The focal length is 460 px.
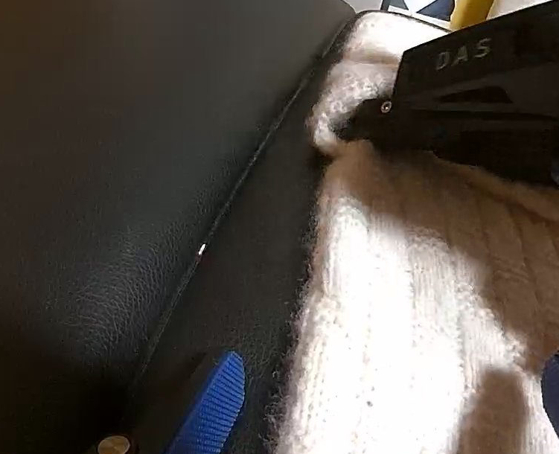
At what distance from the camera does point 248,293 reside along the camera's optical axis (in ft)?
0.50

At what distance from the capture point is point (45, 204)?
0.554ft

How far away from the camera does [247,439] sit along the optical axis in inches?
4.41

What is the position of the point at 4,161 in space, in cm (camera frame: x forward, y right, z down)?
(18.3, -13.0, -3.0)

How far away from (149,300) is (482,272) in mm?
111

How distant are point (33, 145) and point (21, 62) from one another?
3.88 inches

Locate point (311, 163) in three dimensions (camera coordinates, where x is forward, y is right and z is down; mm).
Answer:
(207, 14, -29)

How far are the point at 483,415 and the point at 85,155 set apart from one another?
184 millimetres

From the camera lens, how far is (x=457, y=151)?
0.15 m

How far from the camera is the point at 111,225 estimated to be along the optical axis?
16.7 cm

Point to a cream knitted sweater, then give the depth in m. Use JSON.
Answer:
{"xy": [420, 408], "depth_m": 0.112}

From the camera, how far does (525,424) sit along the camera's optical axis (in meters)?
0.11

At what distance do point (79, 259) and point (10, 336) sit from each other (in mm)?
38

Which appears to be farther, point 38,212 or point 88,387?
point 38,212

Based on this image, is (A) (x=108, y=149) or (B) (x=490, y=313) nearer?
(B) (x=490, y=313)

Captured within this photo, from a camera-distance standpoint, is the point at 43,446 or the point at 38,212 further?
the point at 38,212

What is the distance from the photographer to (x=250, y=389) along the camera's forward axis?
12.5cm

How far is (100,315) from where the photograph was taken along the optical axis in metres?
0.14
